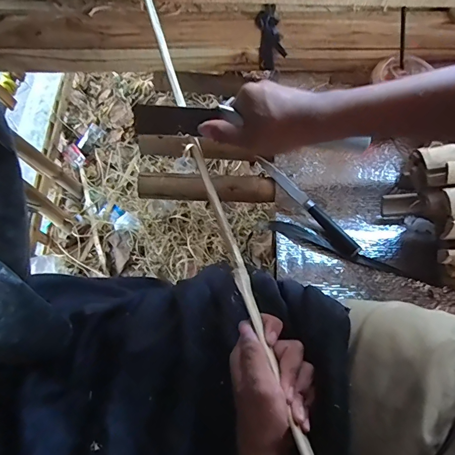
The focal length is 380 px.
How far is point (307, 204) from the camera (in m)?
0.598
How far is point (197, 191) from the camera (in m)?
0.630
